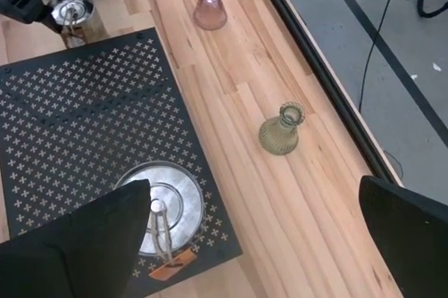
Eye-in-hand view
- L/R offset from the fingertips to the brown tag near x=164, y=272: Left 0.063 m.
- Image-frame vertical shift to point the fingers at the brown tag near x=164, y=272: Down.
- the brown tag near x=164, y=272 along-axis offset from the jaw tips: 0.079 m.
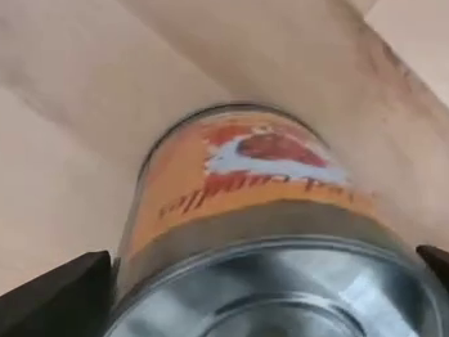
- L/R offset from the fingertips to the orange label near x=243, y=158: Left 0.007 m.
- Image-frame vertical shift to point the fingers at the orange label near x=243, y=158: Up.
